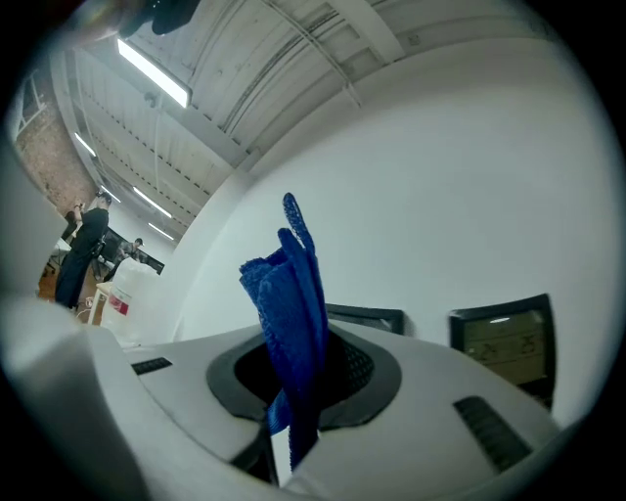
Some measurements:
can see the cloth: Yes
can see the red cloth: No
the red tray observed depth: Not in the image
